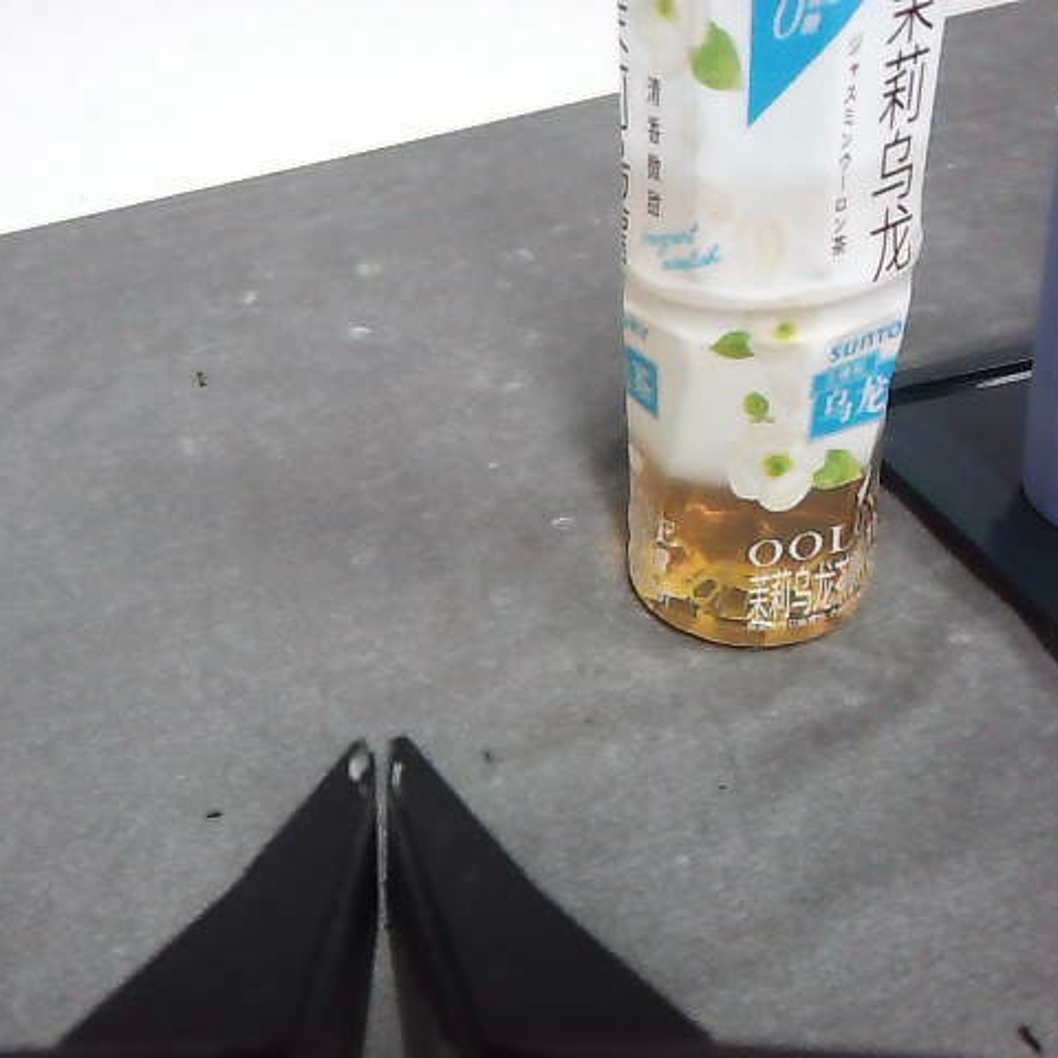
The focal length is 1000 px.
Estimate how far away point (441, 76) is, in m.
0.630
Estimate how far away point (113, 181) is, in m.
0.630
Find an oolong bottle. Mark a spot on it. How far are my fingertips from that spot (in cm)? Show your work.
Where the fingertips would meet: at (390, 771), depth ≈ 12.3 cm
Oolong bottle: at (774, 307), depth ≈ 19.9 cm
Forward = object depth - fingertip depth = 19.9 - 12.3 = 7.6 cm
Right of the fingertips ≈ 7.7 cm
Down from the fingertips ≈ -7.4 cm
Straight-line distance = √(forward² + right² + down²) = √(7.6² + 7.7² + (-7.4)²) = 13.1 cm
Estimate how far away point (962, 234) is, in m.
0.434
